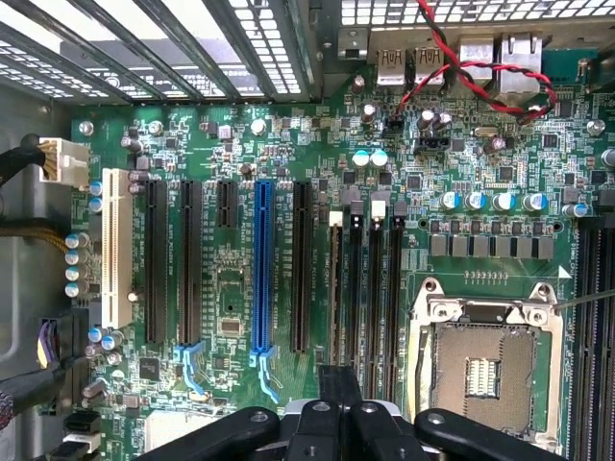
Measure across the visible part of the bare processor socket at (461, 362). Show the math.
Real size ≈ 7.7 cm
Opposite edges: (408, 360), (561, 367)
Size in the image = sqrt((561 - 408)^2 + (367 - 360)^2) = 153 px
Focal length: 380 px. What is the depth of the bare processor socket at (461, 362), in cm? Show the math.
Distance from the camera = focal length * real size / size in the image = 380 * 7.7 / 153 = 19.1 cm
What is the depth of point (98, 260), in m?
0.217
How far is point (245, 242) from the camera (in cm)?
20.9
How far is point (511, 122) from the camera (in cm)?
19.2
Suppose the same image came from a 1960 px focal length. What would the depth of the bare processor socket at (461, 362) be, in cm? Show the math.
Distance from the camera = focal length * real size / size in the image = 1960 * 7.7 / 153 = 98.6 cm
